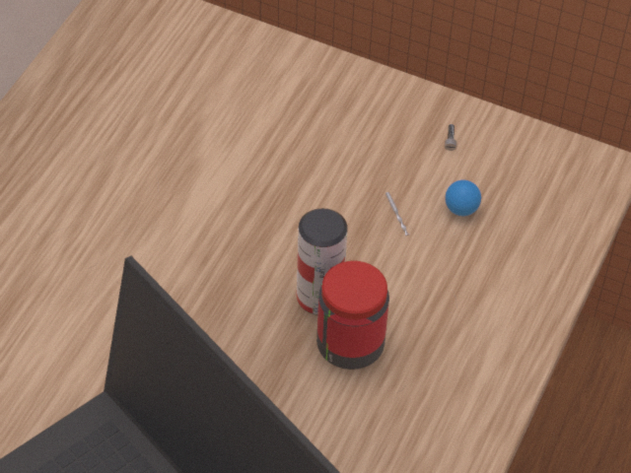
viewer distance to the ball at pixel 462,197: 194 cm
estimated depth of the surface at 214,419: 164 cm
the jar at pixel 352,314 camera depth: 175 cm
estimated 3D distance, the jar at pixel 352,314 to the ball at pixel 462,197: 26 cm
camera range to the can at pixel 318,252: 178 cm
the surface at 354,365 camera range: 182 cm
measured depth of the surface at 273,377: 182 cm
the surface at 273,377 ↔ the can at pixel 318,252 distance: 15 cm
